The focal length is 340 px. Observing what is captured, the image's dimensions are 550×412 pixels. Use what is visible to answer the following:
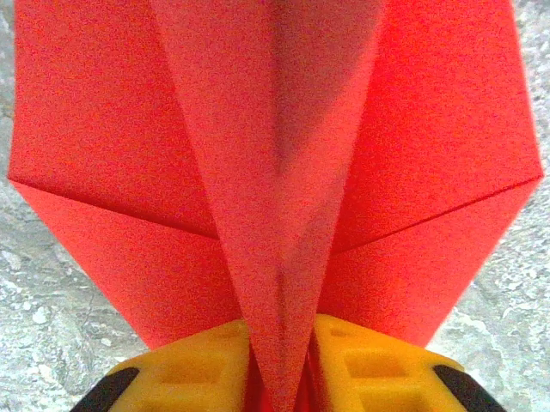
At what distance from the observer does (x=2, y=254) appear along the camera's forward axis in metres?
0.083

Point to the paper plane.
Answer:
(275, 172)

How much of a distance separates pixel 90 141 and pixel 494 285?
10.7cm

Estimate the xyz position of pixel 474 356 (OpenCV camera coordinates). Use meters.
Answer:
(0.058, 0.044, 0.098)

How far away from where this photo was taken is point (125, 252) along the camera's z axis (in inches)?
3.14

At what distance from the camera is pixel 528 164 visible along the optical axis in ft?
0.246

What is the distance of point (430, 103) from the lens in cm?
7.0

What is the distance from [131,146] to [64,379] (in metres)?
0.074

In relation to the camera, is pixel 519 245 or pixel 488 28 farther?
pixel 519 245

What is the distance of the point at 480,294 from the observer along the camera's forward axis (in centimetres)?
9.1

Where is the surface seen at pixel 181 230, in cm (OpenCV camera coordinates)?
(-2.3, 0.6, 7.8)

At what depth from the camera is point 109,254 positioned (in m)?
0.080

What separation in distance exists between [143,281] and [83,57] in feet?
0.167

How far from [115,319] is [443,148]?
0.093 meters

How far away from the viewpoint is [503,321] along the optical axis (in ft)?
0.310

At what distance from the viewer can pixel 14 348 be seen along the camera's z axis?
9.2 cm
